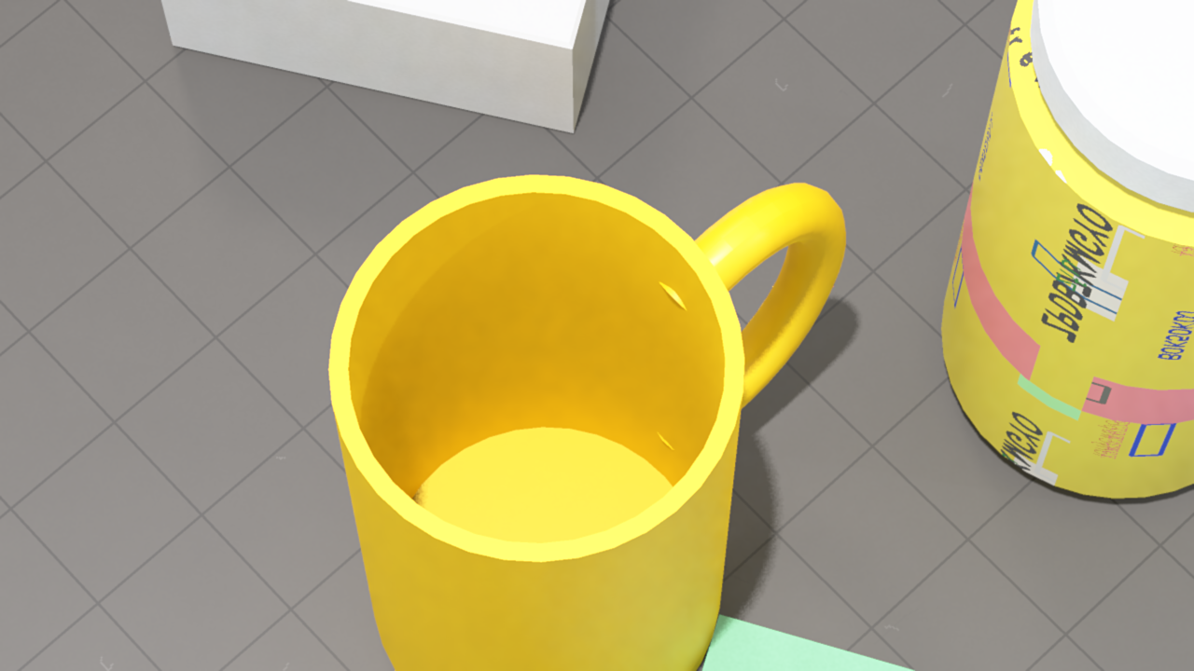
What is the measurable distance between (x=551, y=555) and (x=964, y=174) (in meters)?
0.181

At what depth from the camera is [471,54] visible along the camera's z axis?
2.203ft

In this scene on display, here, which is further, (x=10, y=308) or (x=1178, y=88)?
(x=10, y=308)

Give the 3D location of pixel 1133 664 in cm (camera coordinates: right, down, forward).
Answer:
(10.0, 6.1, 65.4)

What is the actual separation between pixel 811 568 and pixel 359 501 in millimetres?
121

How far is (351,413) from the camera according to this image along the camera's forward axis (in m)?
0.551

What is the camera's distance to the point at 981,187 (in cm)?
60.3

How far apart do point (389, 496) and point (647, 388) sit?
0.094 metres

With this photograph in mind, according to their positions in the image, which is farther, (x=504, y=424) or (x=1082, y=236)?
(x=504, y=424)

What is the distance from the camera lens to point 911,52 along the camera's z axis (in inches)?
27.59

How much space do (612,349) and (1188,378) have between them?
0.101m

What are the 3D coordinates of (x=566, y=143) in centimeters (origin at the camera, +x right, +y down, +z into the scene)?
(-0.6, -3.8, 69.3)

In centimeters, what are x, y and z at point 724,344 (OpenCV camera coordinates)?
(2.0, 0.1, 55.6)

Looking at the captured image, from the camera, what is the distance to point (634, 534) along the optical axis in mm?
544

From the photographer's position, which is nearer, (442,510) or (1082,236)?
(1082,236)

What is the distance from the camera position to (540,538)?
65.9 centimetres

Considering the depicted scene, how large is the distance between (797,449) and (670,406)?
5.0cm

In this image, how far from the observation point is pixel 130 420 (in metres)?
0.672

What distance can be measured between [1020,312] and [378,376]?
0.111m

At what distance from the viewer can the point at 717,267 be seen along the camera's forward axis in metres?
0.578

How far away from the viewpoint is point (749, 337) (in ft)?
2.099
